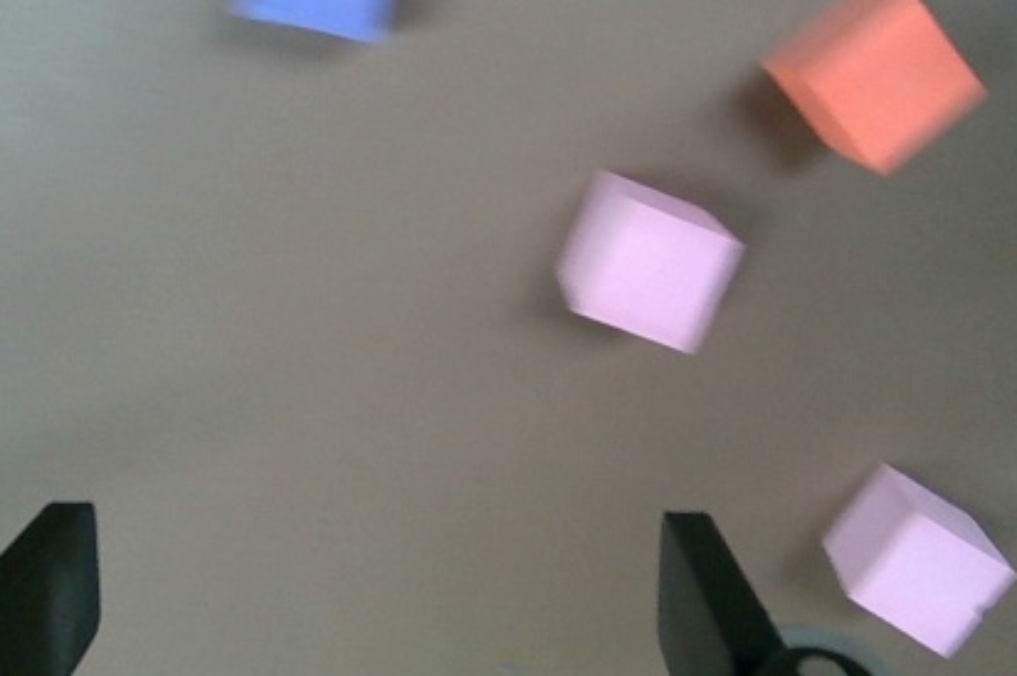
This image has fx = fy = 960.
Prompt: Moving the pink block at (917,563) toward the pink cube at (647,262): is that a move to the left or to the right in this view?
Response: Left

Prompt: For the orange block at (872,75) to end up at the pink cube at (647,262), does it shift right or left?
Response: Left

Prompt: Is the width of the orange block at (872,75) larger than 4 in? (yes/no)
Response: No

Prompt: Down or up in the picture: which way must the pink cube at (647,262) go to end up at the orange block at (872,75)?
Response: Up

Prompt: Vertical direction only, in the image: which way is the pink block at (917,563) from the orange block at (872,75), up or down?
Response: Down

